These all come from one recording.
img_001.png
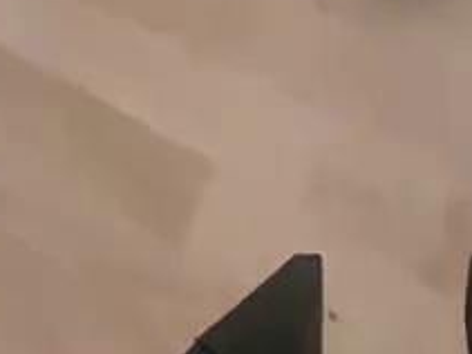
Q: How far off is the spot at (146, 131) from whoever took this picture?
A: 405 mm
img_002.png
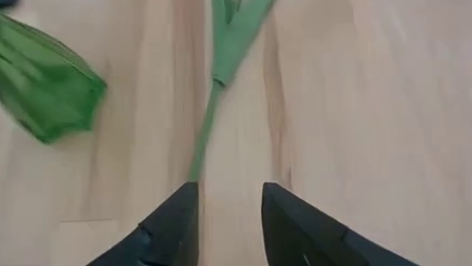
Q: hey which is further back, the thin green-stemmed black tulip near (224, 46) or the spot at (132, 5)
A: The spot at (132, 5)
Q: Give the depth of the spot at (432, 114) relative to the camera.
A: 196 mm
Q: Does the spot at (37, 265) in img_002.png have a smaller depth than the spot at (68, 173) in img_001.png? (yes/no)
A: Yes
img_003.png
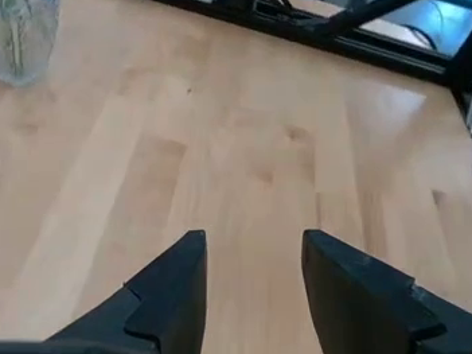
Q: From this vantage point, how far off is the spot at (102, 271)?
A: 331 mm
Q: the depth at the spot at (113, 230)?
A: 357 mm
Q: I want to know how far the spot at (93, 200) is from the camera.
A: 372 mm
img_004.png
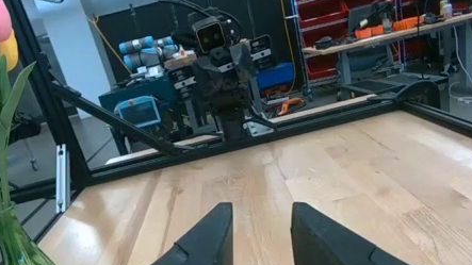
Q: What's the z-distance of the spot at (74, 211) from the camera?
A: 652 mm
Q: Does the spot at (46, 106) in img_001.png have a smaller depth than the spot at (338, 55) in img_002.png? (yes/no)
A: No
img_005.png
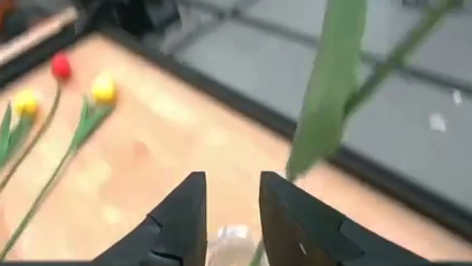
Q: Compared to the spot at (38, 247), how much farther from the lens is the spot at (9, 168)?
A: 99 mm
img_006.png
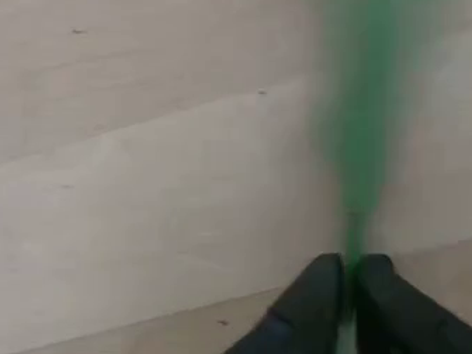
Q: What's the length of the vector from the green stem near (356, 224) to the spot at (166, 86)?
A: 49 mm
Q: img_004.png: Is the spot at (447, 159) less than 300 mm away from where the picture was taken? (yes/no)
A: No
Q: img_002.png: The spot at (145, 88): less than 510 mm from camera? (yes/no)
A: Yes
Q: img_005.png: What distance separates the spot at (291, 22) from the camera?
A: 2262 mm
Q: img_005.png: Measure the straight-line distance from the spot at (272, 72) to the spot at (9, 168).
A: 1613 mm
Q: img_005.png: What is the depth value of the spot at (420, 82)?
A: 1704 mm
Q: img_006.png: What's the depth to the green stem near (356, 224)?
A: 91 mm
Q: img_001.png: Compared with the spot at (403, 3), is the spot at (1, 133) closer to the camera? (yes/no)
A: No
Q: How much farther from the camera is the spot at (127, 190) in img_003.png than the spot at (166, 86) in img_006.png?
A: 292 mm
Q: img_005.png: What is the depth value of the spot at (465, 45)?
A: 1821 mm
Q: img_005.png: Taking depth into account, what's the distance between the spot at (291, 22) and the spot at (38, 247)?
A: 2128 mm
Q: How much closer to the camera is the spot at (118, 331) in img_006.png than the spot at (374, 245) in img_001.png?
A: 233 mm
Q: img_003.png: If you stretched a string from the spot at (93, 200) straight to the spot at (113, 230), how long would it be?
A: 35 mm
